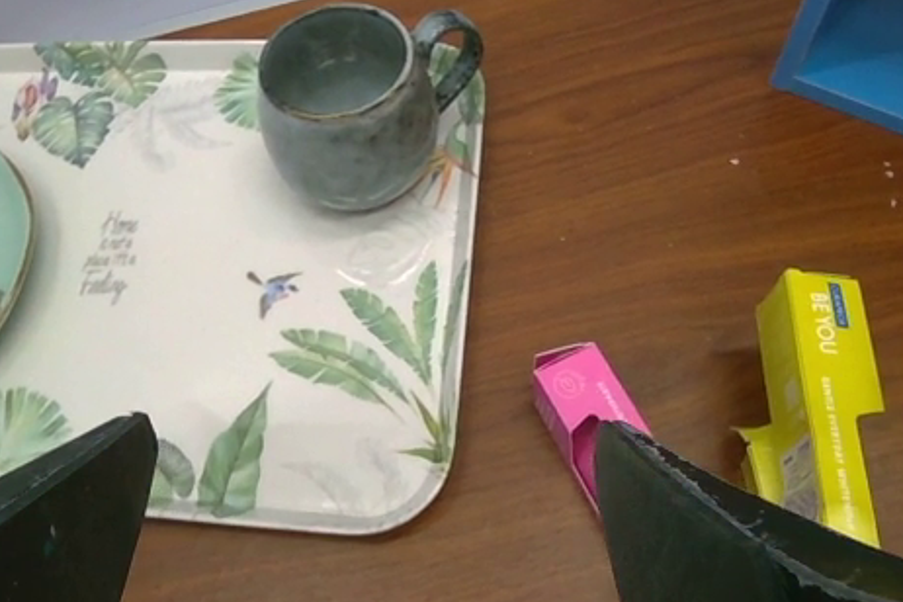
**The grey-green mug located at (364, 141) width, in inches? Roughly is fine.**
4 in, roughly.

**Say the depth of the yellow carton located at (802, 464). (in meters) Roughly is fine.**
It's 0.30 m away.

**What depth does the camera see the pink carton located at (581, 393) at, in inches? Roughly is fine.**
It's 14 in away.

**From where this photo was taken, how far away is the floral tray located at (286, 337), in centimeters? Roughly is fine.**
Around 41 cm.

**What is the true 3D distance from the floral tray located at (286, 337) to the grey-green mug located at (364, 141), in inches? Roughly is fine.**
I'd say 4 in.

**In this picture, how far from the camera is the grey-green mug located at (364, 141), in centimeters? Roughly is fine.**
The depth is 38 cm.

